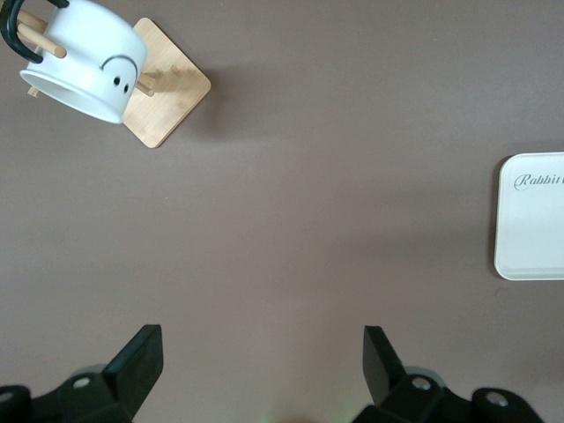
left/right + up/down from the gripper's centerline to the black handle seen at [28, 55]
Left 8.3 in, up 7.4 in.
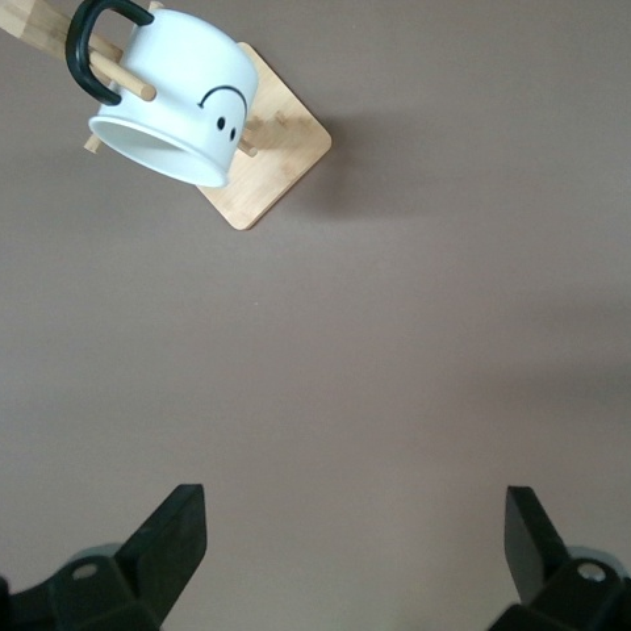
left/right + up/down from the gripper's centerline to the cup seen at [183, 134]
Left 4.8 in, up 6.6 in.
